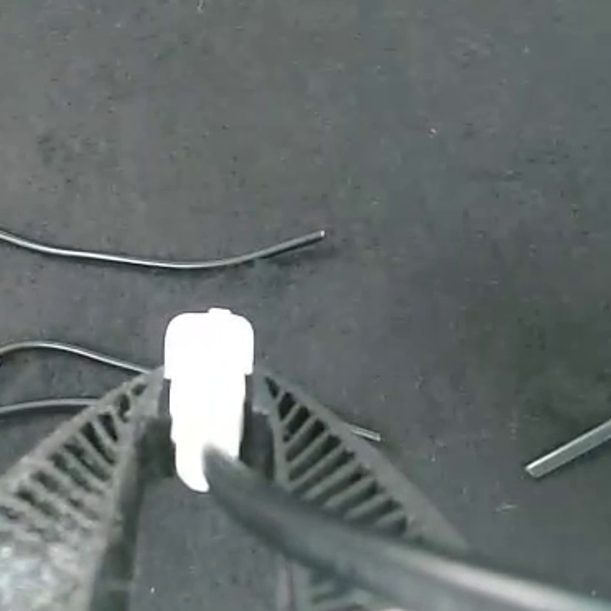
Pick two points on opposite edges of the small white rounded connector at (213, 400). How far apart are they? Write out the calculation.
Actual size ≈ 1.3 cm
Opposite edges: (168, 400), (246, 400)
Apparent size = 246 - 168 = 78 px
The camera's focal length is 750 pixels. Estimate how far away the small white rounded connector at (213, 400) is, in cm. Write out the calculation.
Distance = focal length × actual size / apparent size = 750 × 1.3 / 78 = 12.5 cm
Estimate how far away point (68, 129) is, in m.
0.272
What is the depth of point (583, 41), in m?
0.252
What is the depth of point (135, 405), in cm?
11.8
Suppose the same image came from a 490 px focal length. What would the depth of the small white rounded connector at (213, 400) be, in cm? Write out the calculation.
Distance = focal length × actual size / apparent size = 490 × 1.3 / 78 = 8.2 cm
